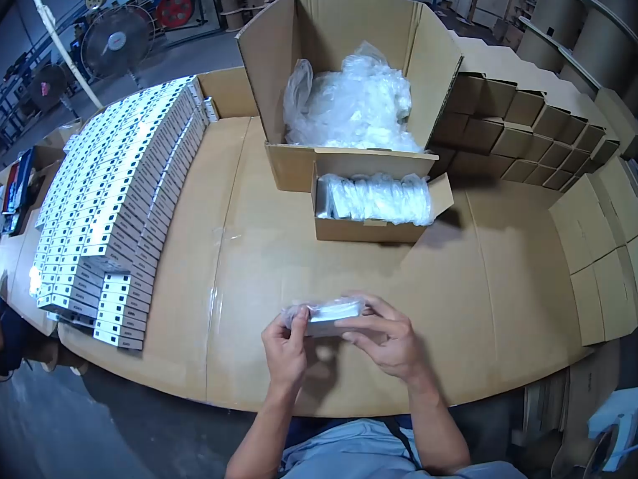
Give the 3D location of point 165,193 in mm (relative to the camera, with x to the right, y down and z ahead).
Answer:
(-375, -111, 544)

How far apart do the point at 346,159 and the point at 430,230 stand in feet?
0.832

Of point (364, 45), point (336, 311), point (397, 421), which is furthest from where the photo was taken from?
point (364, 45)

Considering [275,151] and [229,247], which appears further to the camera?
[229,247]

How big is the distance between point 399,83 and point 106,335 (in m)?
0.858

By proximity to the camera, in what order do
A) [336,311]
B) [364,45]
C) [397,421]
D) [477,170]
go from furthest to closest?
[477,170] > [364,45] > [397,421] > [336,311]

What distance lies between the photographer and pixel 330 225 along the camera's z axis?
19.94 inches

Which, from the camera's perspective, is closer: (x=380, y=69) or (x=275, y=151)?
(x=275, y=151)

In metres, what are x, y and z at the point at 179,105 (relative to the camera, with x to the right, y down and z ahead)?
(-0.372, -0.353, 0.544)

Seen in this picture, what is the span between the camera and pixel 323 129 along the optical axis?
50.9cm

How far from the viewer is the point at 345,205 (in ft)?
1.489

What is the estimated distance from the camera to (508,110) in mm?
397

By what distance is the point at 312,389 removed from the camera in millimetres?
412

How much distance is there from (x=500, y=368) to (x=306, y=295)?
0.454 m

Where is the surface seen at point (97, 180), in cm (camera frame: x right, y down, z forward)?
(-52.1, -13.6, 42.5)

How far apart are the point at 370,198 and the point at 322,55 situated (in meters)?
0.400

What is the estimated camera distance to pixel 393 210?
1.479 ft

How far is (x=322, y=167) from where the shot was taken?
0.472m

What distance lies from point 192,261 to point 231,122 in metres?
0.434

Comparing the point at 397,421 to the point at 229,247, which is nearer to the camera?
the point at 397,421

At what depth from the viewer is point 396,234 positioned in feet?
1.725

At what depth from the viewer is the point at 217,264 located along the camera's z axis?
1.750ft

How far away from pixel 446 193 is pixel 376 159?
0.461 feet
